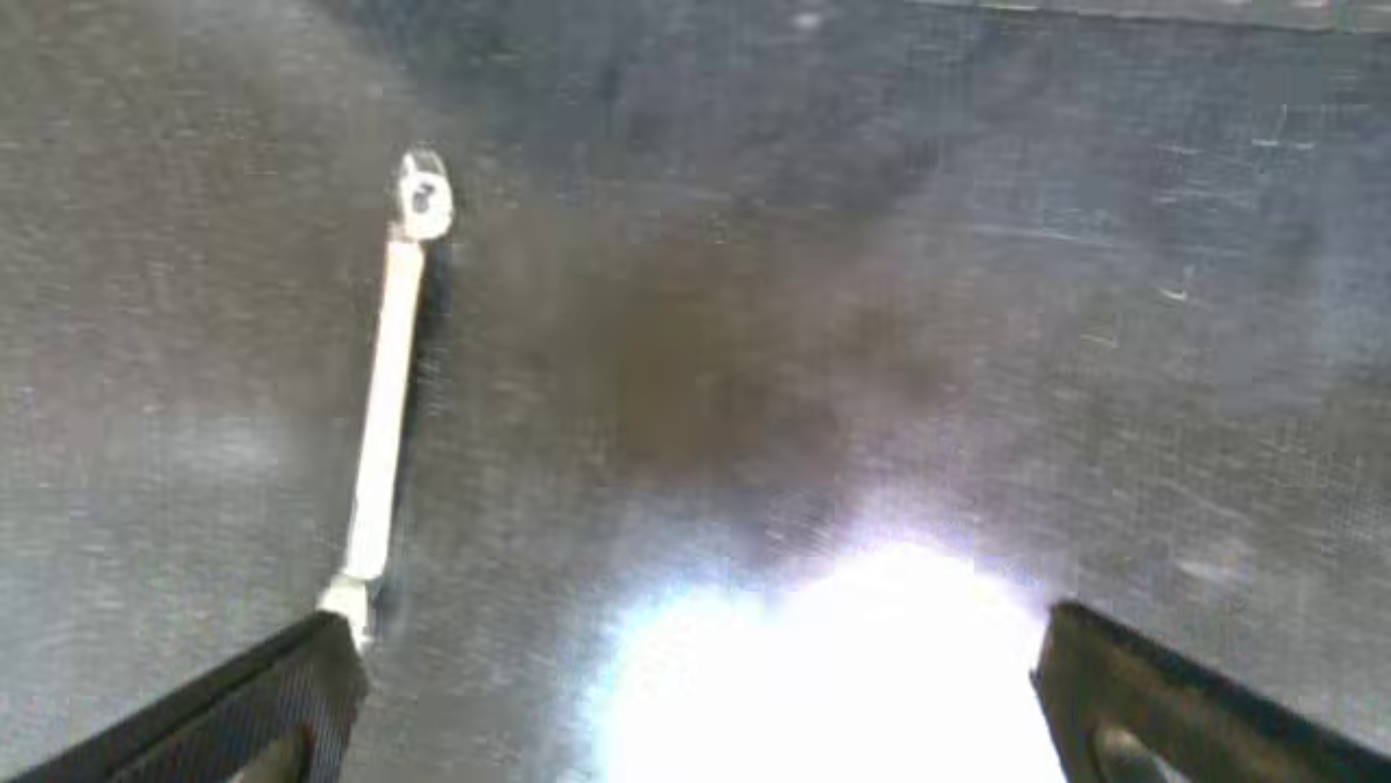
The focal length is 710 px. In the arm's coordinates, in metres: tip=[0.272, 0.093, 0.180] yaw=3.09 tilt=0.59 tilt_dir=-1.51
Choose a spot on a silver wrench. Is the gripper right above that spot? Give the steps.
Silver wrench: pixel (392, 392)
Where the gripper would land: (721, 545)
Offset right in the image ≈ -0.133 m
Offset up in the image ≈ 0.054 m
Image right, in the arm's axes = (cos(yaw), sin(yaw)) = (cos(3.09), sin(3.09)) = (-0.999, 0.052)
Image up, in the arm's axes = (-sin(yaw), cos(yaw)) = (-0.052, -0.999)
Move = offset right × image right + offset up × image up = -0.133 × (-0.999, 0.052) + 0.054 × (-0.052, -0.999) = (0.130, -0.061) m
Target = tip + move = (0.272, 0.093) + (0.130, -0.061) = (0.402, 0.032) m
Distance to move = √(0.130² + (-0.061)²) = 0.144 m
Lined up (within 0.02 m)? 0.144 ≥ 0.02, so no
